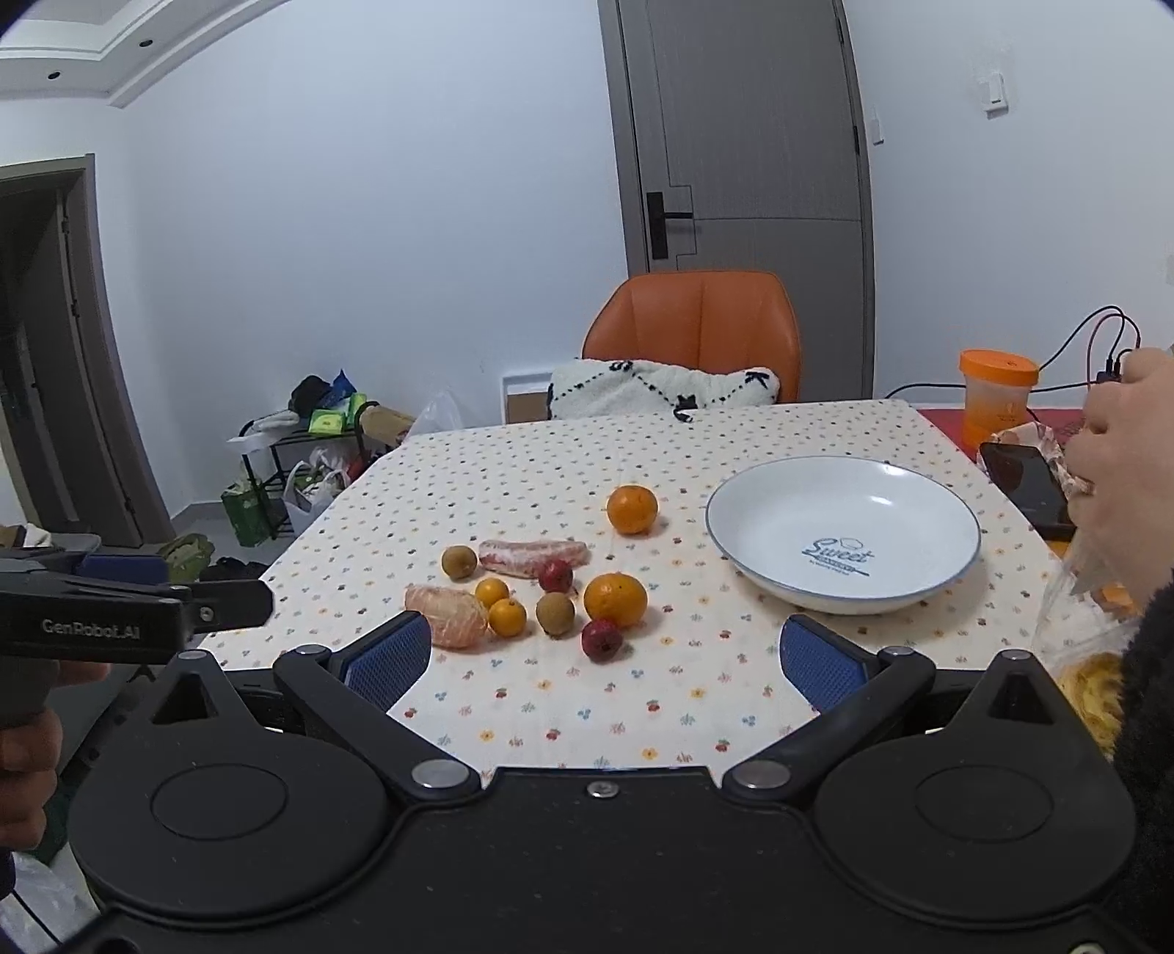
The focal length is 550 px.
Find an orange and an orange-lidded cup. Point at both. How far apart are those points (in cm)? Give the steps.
Orange: at (617, 597), depth: about 32.8 cm
Orange-lidded cup: at (1000, 379), depth: about 47.1 cm
Gap across the image: about 45.9 cm
Depth gap = 47.1 - 32.8 = 14.3 cm
Total distance = sqrt(gap across the image^2 + depth gap^2) = sqrt(45.9^2 + 14.3^2) = 48.1 cm
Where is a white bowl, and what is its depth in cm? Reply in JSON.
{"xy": [833, 534], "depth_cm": 40.2}
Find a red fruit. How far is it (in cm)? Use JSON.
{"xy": [601, 641], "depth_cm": 31.1}
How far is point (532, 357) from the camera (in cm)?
192.4
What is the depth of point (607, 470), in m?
0.58
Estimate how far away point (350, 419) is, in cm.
186.9
